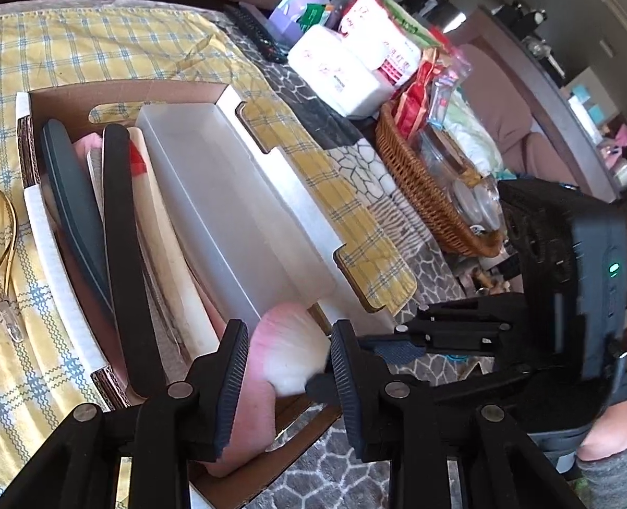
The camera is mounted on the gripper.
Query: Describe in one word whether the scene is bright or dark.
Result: Bright
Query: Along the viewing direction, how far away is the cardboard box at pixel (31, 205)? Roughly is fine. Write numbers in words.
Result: Ten centimetres.
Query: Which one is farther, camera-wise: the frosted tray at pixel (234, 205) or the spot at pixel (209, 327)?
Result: The frosted tray at pixel (234, 205).
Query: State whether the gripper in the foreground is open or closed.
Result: Open
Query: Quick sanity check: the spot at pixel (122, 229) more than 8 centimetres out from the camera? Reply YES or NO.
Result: YES.
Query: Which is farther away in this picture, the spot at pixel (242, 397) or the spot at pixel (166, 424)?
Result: The spot at pixel (242, 397).
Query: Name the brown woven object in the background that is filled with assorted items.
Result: A wicker basket
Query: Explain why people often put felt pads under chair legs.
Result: Felt pads keep chair legs from scratching the floor and make them quieter to move.
